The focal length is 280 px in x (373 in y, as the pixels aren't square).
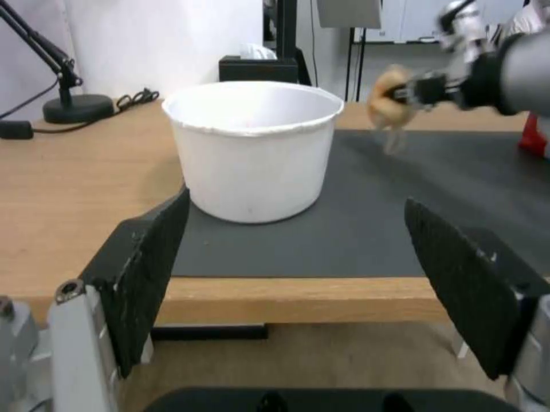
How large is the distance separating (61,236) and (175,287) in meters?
0.169

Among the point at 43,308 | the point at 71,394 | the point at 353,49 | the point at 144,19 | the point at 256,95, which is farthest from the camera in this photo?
the point at 353,49

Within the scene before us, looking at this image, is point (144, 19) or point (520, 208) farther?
point (144, 19)

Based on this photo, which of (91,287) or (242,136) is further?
(242,136)

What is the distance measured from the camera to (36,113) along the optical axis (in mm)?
779

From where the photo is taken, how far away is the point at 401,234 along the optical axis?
1.055 ft

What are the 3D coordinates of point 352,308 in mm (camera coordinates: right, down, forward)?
(75, 73, 268)

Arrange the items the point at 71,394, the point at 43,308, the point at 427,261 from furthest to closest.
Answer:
the point at 43,308
the point at 427,261
the point at 71,394

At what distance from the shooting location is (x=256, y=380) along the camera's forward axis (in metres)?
1.095

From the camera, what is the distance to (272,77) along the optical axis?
2.322ft

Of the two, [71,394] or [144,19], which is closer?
[71,394]

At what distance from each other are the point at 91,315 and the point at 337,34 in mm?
3218

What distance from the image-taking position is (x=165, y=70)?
0.812m

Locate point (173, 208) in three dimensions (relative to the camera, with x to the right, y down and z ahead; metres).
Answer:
(-0.041, 0.000, 0.113)

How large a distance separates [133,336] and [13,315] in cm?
3.0

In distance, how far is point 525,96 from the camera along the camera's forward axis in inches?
12.28

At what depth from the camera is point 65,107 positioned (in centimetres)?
63.9

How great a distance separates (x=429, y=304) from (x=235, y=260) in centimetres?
19.3

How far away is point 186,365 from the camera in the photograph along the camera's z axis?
114.8cm

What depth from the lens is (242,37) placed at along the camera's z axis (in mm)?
791

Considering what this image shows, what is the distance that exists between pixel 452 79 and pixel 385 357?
103.2cm

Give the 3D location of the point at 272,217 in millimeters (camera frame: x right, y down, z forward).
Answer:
(-3, 9, 338)

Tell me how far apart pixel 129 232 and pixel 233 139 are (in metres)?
0.194
